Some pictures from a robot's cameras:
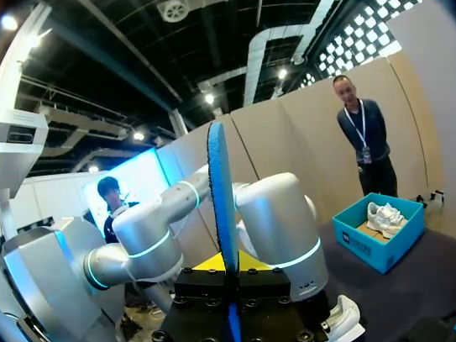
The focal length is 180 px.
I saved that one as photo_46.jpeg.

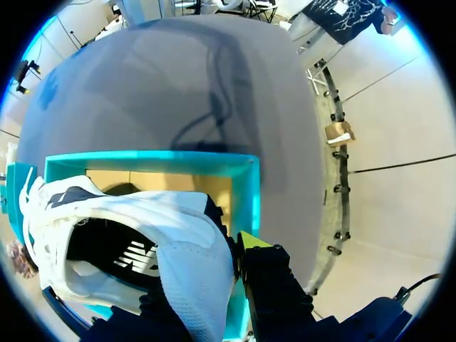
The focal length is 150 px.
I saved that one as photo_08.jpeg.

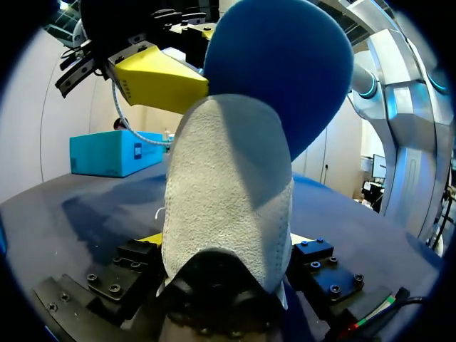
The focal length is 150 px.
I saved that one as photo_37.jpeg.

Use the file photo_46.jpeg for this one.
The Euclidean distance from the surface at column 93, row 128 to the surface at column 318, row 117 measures five hundred thirty-eight centimetres.
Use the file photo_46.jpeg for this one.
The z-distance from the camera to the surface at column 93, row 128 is three hundred eighty-eight centimetres.
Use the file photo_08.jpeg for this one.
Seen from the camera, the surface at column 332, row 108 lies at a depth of one hundred twenty-nine centimetres.
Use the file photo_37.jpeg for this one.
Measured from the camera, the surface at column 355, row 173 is two hundred two centimetres away.
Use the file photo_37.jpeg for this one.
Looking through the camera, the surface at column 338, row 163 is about two hundred four centimetres away.
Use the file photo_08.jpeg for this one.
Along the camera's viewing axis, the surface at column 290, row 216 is thirty-one centimetres out.
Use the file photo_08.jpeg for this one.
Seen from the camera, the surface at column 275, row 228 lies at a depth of thirty centimetres.
